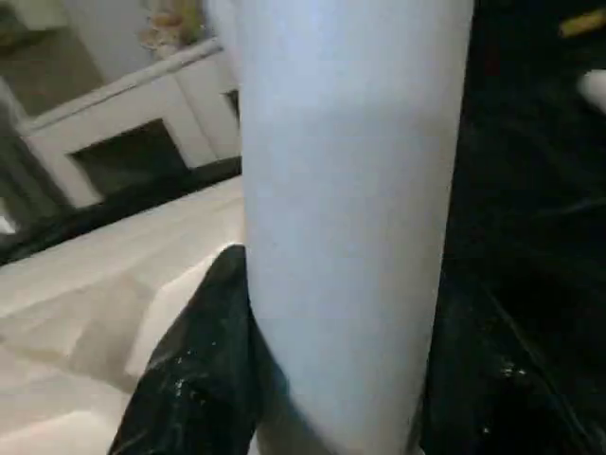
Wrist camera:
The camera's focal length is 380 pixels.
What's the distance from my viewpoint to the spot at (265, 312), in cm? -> 7cm
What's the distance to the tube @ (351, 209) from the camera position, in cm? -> 6cm
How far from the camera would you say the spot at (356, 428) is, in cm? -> 7cm
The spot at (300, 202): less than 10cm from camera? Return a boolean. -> true
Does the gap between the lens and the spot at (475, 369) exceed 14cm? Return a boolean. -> false
